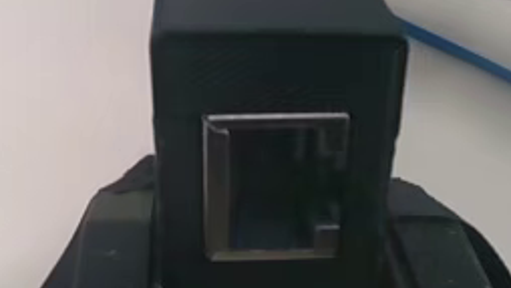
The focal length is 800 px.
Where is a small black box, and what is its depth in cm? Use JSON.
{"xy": [276, 49], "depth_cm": 6.5}
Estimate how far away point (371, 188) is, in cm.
6.8
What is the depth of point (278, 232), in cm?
7.0
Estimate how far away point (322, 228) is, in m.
0.070
